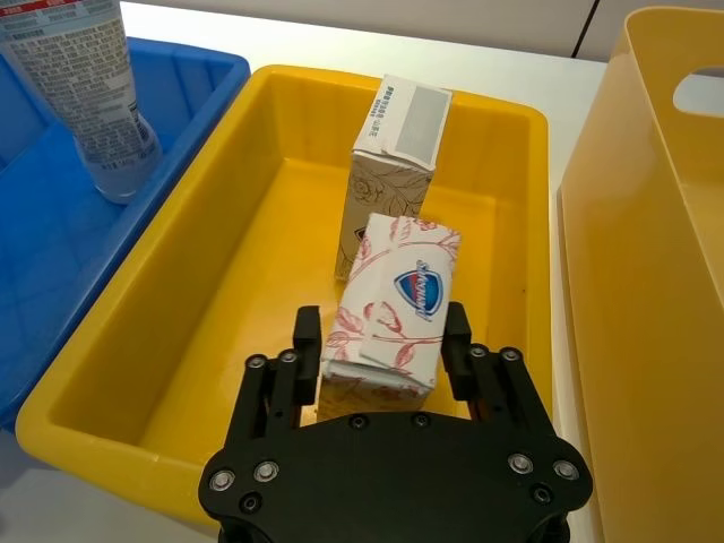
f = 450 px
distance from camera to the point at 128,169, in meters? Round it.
0.25

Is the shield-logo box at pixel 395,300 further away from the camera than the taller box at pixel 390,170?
no

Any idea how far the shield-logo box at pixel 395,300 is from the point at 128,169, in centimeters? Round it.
19

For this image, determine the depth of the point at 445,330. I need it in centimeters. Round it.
16

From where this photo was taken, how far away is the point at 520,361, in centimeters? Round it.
15

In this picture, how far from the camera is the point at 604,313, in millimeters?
210

